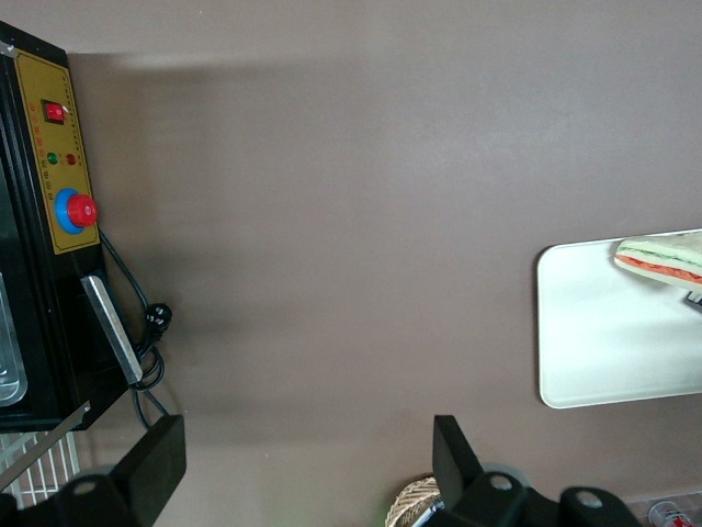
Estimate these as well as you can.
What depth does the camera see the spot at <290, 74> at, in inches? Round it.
It's roughly 21 inches from the lens.
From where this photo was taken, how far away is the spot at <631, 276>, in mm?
609 millimetres.
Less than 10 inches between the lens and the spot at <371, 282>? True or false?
false
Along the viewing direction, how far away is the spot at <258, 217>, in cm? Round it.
Estimated at 58 centimetres.
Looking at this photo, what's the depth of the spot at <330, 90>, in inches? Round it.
22 inches or so.
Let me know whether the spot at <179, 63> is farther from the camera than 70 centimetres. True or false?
false
